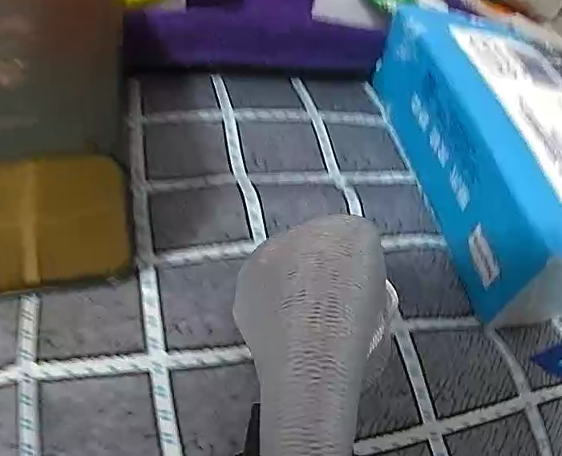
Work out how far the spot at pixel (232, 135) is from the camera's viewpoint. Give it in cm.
About 22.3 cm
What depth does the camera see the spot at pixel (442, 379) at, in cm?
About 16.5 cm
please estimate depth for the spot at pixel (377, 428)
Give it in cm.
About 15.0 cm
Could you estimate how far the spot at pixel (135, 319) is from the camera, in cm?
About 15.8 cm
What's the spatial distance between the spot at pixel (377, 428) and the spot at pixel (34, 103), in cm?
About 14.5 cm
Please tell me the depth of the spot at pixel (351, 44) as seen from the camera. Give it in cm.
About 24.9 cm
